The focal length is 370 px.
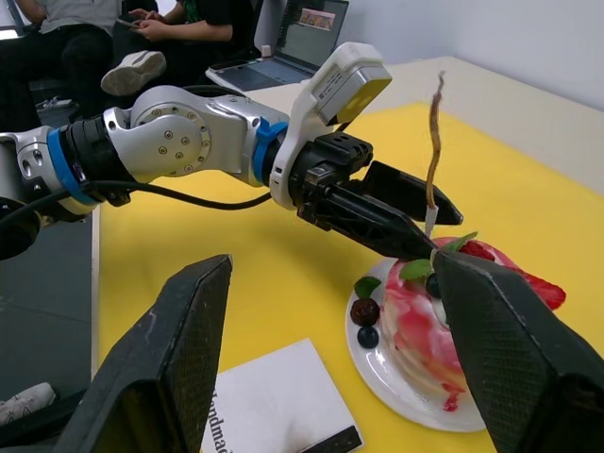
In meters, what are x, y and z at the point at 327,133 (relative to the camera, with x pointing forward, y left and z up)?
(0.252, -0.018, 0.065)

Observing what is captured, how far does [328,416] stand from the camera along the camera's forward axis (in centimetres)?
21.7

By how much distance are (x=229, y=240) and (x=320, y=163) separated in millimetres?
142

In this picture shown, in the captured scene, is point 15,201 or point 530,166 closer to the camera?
point 15,201

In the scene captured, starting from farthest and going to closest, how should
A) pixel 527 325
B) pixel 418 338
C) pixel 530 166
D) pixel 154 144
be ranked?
1. pixel 530 166
2. pixel 154 144
3. pixel 418 338
4. pixel 527 325

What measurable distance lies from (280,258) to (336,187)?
0.116 m

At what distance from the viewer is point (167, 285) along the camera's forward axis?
0.254 feet

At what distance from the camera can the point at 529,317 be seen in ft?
0.216

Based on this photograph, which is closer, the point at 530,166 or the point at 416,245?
the point at 416,245

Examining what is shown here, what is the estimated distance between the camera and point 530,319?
0.066 meters

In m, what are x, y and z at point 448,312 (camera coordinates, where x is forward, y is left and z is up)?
(0.097, -0.039, -0.022)

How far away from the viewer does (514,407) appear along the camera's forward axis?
6.7 cm

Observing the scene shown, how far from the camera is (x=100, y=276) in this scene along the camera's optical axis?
318 millimetres

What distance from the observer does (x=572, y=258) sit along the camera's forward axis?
339 millimetres

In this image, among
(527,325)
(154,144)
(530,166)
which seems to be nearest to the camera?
(527,325)

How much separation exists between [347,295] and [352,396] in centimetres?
8.4

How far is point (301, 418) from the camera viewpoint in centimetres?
21.4

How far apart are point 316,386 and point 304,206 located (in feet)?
0.376

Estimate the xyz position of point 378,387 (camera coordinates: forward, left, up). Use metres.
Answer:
(0.231, -0.048, -0.099)

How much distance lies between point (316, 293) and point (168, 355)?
242 millimetres

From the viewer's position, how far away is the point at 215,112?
0.261 metres
